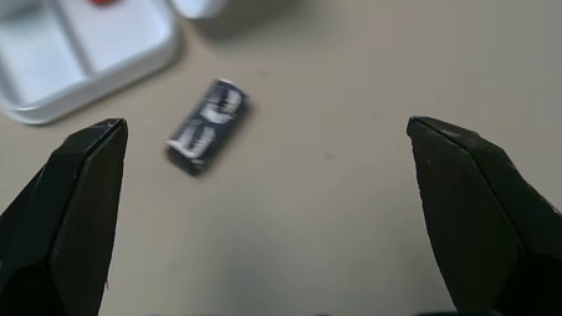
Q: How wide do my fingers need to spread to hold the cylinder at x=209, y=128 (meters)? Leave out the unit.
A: 0.020
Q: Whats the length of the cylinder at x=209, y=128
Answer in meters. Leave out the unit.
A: 0.043
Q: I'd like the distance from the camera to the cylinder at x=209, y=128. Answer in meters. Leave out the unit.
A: 0.213
